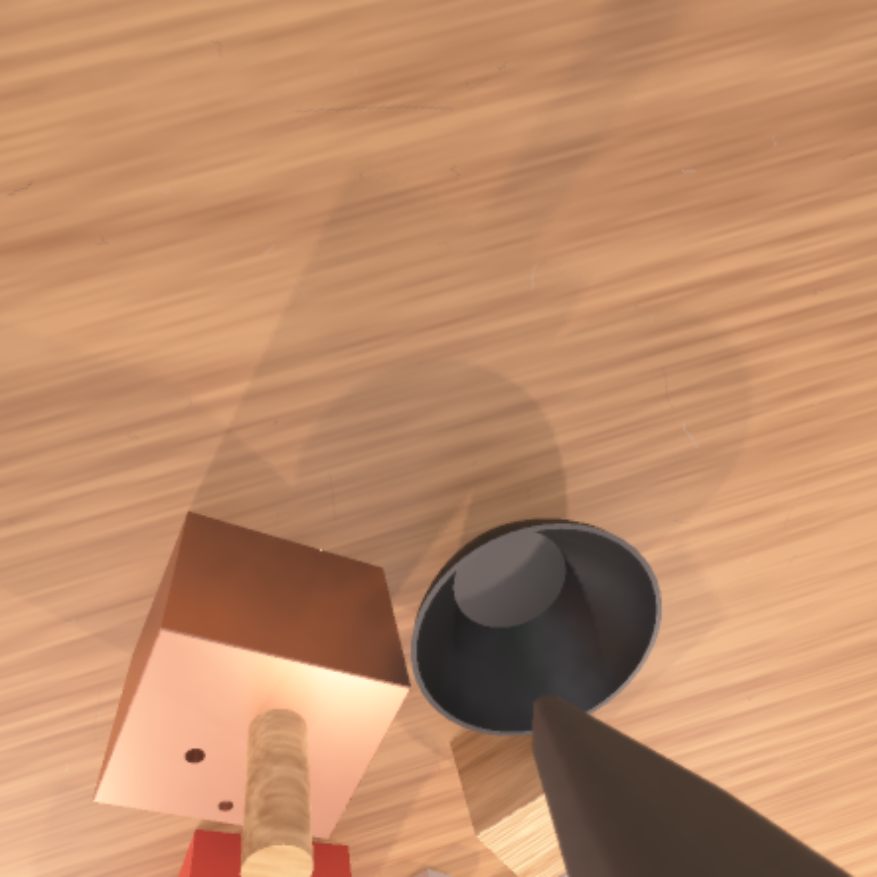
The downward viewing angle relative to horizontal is 63°.
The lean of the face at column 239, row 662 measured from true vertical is 90°.
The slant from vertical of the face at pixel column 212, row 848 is 0°.
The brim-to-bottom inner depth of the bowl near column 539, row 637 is 4 cm.
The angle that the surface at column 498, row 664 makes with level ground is 54°.
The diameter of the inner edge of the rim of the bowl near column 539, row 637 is 9 cm.
